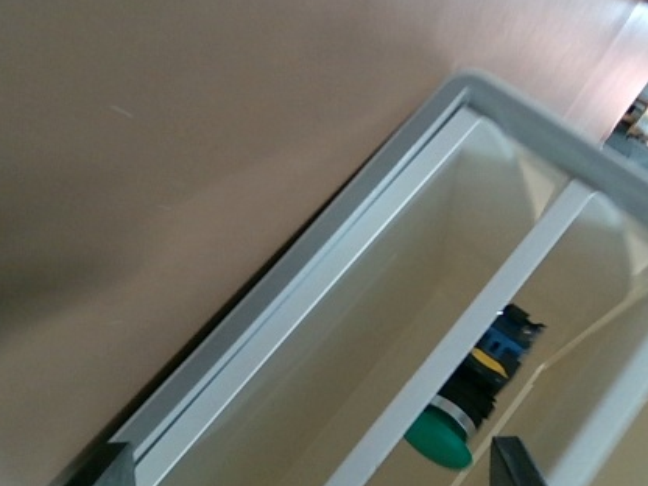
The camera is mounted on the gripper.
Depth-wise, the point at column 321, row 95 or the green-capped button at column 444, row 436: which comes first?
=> The point at column 321, row 95.
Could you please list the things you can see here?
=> I can see a pale divided bin with a grey rim, a green, black, blue and yellow push button, dark gripper fingertips and a brownish surface.
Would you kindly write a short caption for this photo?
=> Push button in a divided bin
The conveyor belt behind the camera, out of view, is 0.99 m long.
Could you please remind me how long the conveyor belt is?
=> 0.99 m
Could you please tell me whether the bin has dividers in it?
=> Yes, it does.
